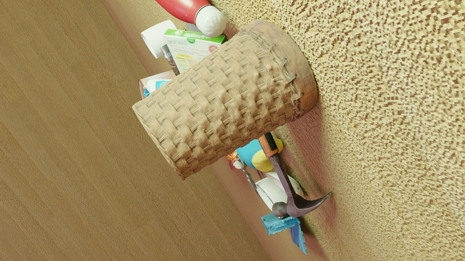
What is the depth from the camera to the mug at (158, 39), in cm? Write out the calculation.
Edge pixels: (147, 46), (177, 28)
Actual span across the view ≈ 10.0 cm
Span in the image = √((177 − 147)² + (46 − 28)²) = 35 px
Focal length ≈ 330 px
Distance from the camera = focal length × actual span ÷ span in the image = 330 × 10.0 ÷ 35 = 94.3 cm
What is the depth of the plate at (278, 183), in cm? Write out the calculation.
Edge pixels: (266, 173), (303, 196)
Actual span across the view ≈ 10.3 cm
Span in the image = √((303 − 266)² + (196 − 173)²) = 44 px
Distance from the camera = focal length × actual span ÷ span in the image = 330 × 10.3 ÷ 44 = 77.3 cm
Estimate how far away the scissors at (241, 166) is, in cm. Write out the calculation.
Edge pixels: (236, 160), (260, 196)
Actual span across the view ≈ 10.8 cm
Span in the image = √((260 − 236)² + (196 − 160)²) = 43 px
Distance from the camera = focal length × actual span ÷ span in the image = 330 × 10.8 ÷ 43 = 82.9 cm
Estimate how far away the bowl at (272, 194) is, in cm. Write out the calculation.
Edge pixels: (255, 183), (271, 210)
Actual span across the view ≈ 8.7 cm
Span in the image = √((271 − 255)² + (210 − 183)²) = 31 px
Distance from the camera = focal length × actual span ÷ span in the image = 330 × 8.7 ÷ 31 = 92.6 cm
